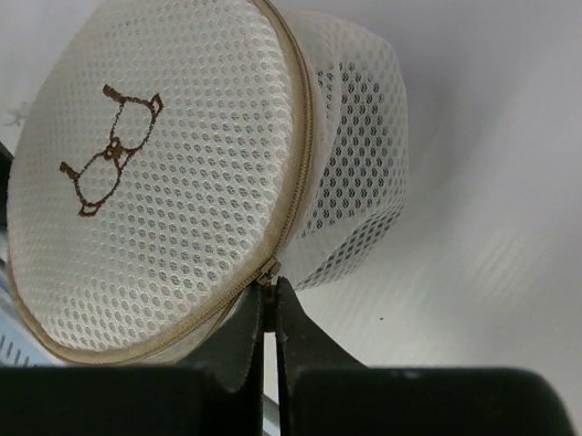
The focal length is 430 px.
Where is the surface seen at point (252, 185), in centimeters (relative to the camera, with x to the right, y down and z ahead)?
(-1.2, -0.9, 12.8)

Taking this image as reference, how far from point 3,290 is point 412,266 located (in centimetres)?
35.1

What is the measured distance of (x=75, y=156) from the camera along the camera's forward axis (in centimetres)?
16.1

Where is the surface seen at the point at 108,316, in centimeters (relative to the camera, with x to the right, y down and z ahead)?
(-6.1, 3.3, 14.1)

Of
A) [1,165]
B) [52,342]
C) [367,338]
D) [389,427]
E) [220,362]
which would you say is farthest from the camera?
[367,338]

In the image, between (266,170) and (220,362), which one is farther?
(266,170)

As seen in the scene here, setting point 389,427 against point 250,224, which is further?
point 250,224

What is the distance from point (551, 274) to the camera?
0.736 feet

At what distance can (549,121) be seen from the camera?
0.219 meters

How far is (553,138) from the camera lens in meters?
0.219

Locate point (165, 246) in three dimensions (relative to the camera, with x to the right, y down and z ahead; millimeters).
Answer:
(-40, 9, 137)

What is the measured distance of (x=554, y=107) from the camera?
0.218 meters

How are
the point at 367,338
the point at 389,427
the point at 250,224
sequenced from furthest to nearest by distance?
the point at 367,338
the point at 250,224
the point at 389,427

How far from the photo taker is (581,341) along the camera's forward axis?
222 mm

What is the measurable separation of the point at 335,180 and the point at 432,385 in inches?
5.00

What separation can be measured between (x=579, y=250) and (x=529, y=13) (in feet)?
0.394

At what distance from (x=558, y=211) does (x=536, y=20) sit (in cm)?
9.5

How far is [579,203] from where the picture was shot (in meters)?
0.217

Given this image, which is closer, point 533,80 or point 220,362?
point 220,362

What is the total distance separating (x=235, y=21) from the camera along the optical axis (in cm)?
13.6

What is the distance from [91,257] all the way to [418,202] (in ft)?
0.565

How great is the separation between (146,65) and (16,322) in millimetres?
327

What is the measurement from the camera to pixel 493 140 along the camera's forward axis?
0.229 m
